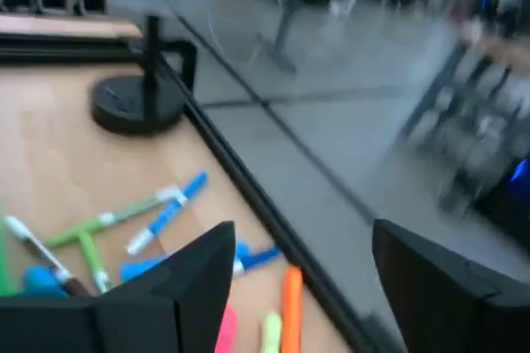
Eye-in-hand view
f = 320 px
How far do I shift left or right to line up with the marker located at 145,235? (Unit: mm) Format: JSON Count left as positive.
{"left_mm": 133}

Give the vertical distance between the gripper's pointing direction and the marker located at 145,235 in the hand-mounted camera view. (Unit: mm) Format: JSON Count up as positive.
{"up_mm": -106}

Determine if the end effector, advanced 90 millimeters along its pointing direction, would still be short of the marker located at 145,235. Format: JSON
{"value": true}

